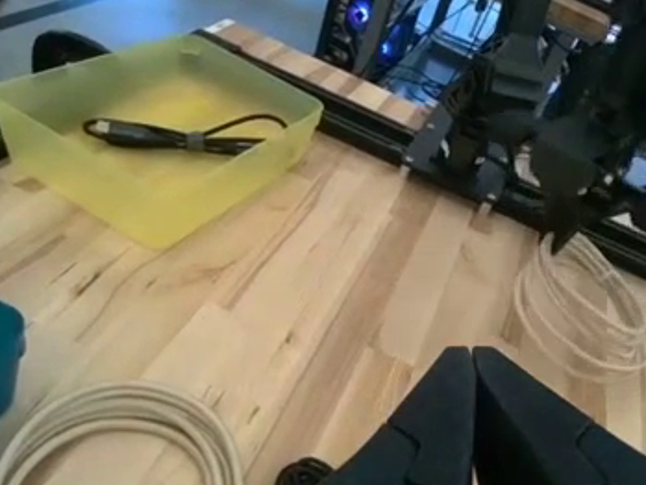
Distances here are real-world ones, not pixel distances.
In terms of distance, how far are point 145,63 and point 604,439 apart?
71.1 cm

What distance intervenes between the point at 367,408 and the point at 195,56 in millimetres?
488

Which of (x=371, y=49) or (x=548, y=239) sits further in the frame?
(x=371, y=49)

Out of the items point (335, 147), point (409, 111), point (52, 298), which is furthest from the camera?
point (409, 111)

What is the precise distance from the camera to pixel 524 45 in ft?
2.056

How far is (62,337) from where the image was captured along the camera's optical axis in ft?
1.477

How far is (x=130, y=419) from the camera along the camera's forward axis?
1.347ft

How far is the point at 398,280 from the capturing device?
58.2 centimetres

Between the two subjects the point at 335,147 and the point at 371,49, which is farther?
the point at 371,49

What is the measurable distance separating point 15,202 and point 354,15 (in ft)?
7.452

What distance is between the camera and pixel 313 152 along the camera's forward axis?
720mm

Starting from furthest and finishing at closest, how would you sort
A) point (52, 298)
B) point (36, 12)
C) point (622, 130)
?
1. point (36, 12)
2. point (52, 298)
3. point (622, 130)

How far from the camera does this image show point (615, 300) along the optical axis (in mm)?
634

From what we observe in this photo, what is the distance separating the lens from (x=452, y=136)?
0.708m

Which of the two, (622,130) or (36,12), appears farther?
(36,12)

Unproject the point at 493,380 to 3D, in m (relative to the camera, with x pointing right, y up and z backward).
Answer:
(0.025, -0.020, -0.085)

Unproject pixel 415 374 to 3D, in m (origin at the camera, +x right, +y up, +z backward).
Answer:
(0.078, -0.111, -0.494)

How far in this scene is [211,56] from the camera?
744 mm

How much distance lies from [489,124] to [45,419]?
0.509 metres

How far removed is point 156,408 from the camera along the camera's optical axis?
1.375ft

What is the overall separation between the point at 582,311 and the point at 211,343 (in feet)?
1.271

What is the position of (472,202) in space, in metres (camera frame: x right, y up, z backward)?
(0.186, 0.049, -0.725)

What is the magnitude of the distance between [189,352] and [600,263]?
0.469 m
